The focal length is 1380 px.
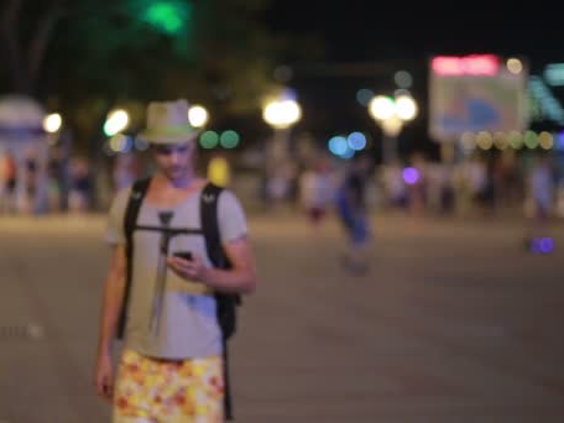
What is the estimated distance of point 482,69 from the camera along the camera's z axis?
42920 mm

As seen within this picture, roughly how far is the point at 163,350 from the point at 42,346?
257 inches

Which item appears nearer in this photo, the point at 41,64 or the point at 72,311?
the point at 72,311

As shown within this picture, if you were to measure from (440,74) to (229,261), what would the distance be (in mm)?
37806

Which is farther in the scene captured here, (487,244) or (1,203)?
(1,203)

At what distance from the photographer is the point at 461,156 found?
160 ft

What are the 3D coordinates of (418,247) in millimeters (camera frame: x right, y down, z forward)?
(2474, 661, 24968)

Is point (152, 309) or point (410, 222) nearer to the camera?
point (152, 309)

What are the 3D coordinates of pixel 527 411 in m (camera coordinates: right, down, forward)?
(1.57, 1.28, 8.84)

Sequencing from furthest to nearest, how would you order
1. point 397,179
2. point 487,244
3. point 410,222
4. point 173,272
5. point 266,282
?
point 397,179 > point 410,222 > point 487,244 > point 266,282 > point 173,272

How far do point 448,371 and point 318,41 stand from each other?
135ft

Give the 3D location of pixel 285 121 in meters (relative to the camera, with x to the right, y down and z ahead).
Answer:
(0.10, -2.79, 42.85)

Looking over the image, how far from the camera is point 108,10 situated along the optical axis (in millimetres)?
39538

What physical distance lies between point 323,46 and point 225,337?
46418mm

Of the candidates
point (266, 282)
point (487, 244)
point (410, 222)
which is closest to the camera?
point (266, 282)

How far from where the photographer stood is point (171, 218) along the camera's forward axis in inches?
208

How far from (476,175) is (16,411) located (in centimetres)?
3075

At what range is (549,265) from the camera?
20.8 m

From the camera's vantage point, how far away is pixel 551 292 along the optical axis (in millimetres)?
16445

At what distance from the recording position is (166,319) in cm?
527

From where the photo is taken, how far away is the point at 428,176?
145ft

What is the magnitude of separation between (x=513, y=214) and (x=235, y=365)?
3155 cm

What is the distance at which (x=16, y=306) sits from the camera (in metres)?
14.5
